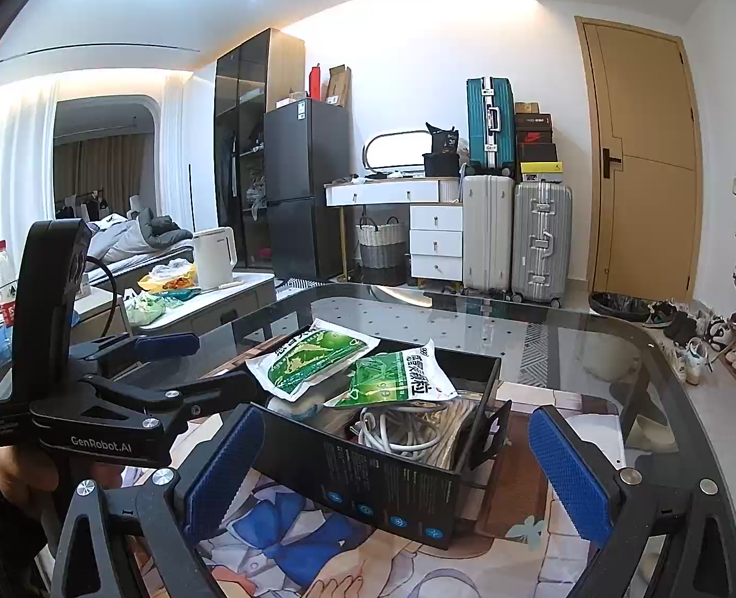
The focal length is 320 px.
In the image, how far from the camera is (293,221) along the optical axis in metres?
2.438

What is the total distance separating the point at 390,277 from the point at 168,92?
3.300 metres

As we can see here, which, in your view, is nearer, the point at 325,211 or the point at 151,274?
the point at 151,274

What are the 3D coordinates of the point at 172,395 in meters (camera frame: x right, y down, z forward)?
(-0.089, 0.041, 0.122)

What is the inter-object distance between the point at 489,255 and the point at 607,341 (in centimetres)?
152.1

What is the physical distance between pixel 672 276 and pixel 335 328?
2.606 meters

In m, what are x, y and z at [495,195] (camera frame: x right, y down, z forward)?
(0.719, -0.606, 1.694)

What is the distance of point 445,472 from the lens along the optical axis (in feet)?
0.404

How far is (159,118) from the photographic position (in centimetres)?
267.3

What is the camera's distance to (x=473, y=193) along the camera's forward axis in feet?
5.764

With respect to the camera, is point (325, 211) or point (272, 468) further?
point (325, 211)

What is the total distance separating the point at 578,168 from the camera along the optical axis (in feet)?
5.765

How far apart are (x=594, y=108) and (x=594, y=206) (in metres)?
0.736

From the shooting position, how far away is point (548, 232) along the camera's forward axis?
1582mm

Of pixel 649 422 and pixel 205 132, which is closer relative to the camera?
pixel 649 422

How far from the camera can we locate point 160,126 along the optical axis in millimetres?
2690

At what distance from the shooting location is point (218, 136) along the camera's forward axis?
8.755 feet

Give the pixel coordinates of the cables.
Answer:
(413, 428)
